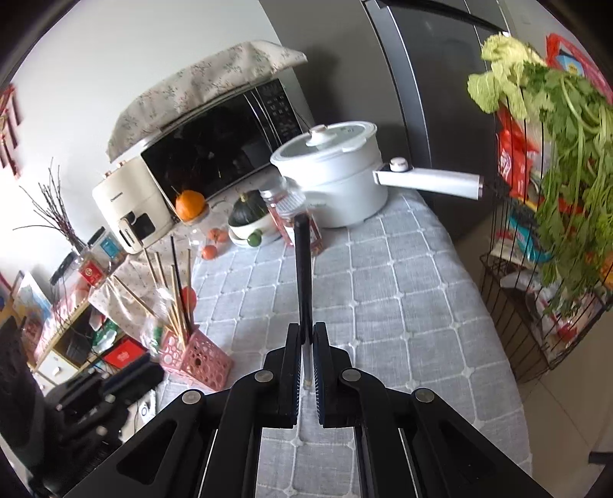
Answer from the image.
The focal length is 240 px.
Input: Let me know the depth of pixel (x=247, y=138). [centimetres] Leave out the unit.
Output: 58.2
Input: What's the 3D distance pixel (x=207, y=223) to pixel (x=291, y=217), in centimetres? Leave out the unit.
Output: 28.8
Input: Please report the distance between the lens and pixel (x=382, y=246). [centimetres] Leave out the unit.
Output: 42.3
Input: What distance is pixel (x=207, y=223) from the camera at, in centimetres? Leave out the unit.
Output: 57.1
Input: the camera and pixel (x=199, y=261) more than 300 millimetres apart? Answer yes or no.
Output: Yes
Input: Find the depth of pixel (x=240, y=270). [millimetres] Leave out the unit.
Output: 528
